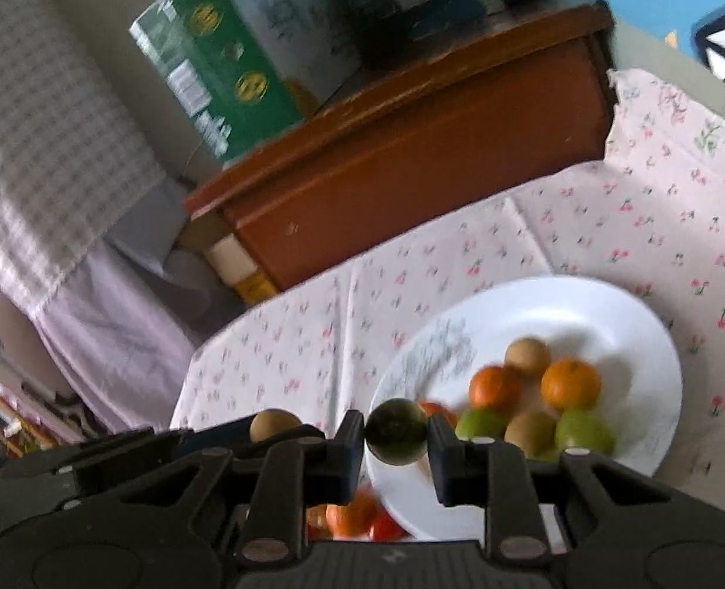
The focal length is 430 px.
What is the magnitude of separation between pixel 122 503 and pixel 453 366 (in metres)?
0.262

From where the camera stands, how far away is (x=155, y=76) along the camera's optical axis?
2.348 ft

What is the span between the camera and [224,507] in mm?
76

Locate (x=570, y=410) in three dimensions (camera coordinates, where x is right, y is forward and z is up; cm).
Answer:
(10.7, 20.2, -5.9)

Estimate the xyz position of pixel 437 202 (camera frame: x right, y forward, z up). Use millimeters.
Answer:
(78, 451, 98)

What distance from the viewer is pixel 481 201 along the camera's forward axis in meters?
0.437

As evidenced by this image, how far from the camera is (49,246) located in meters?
0.541

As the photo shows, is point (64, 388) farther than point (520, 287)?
Yes

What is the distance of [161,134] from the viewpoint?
30.67 inches

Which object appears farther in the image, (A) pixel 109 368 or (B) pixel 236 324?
(A) pixel 109 368

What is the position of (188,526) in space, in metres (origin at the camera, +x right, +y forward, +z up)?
(-0.028, 0.058, -0.036)

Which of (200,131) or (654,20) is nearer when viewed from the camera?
(654,20)

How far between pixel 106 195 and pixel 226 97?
338 mm

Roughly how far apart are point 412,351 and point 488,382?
8.8 centimetres

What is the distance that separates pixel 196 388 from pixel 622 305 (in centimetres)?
44.5

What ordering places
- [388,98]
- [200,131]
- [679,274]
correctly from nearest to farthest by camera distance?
1. [679,274]
2. [388,98]
3. [200,131]

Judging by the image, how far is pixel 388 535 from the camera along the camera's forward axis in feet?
0.722

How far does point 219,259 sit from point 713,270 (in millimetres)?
635

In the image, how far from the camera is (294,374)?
15.80 inches

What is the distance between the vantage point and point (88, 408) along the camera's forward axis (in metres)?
0.771

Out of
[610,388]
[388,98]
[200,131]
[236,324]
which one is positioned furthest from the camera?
[236,324]

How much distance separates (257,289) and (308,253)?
22.7cm

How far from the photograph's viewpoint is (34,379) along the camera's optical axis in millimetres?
676
